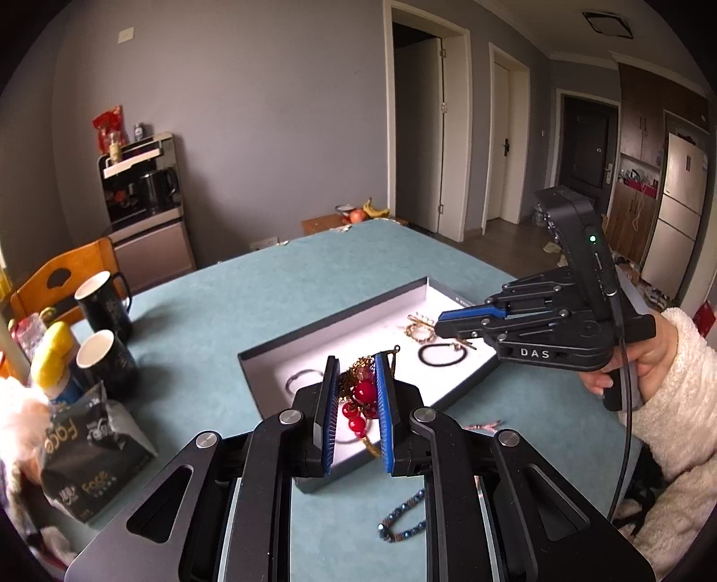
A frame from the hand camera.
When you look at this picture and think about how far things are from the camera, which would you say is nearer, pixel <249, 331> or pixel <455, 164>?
pixel <249, 331>
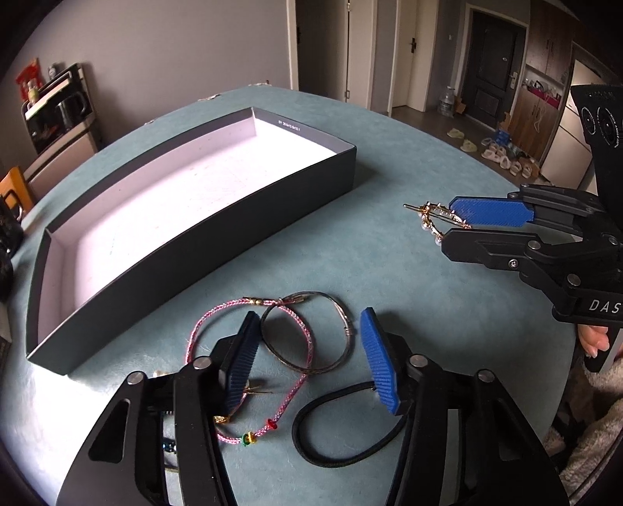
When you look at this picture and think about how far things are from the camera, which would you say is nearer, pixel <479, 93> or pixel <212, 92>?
pixel <212, 92>
